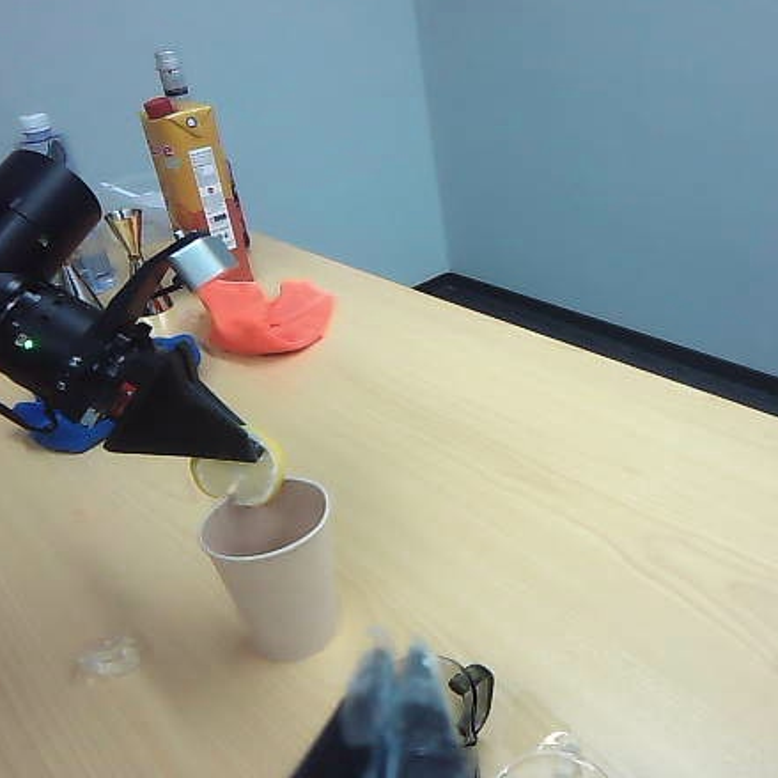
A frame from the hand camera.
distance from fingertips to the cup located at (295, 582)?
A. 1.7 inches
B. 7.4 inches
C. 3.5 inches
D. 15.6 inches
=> D
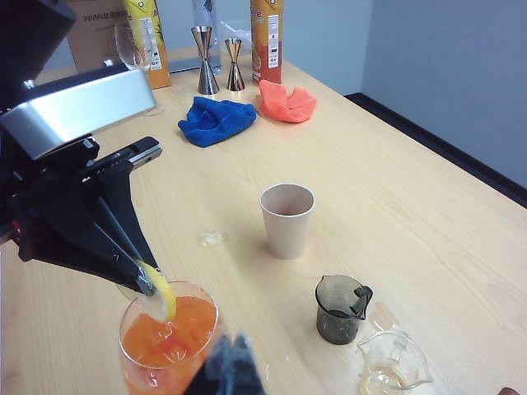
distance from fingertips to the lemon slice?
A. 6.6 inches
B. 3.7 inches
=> A
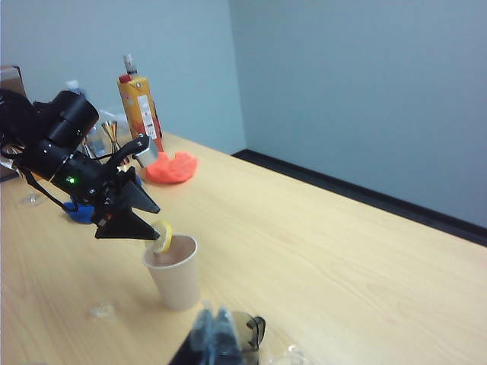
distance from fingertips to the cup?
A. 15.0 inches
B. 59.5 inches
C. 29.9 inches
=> A
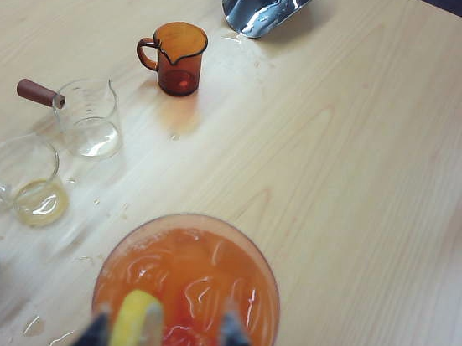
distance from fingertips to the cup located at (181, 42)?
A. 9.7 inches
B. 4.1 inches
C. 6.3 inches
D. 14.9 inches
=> D
